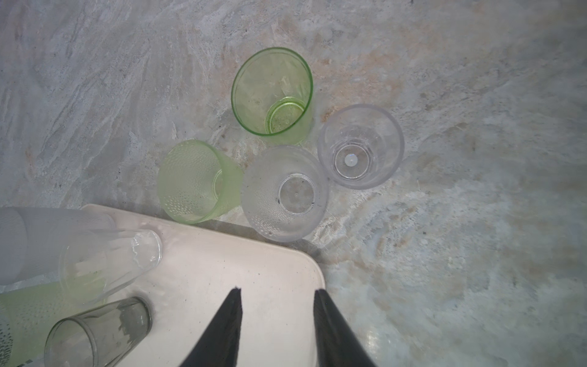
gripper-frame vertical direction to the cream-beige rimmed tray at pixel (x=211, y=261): down
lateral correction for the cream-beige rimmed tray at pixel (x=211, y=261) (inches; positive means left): 3.3
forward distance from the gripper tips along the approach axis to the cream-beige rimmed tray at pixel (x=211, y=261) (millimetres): 132
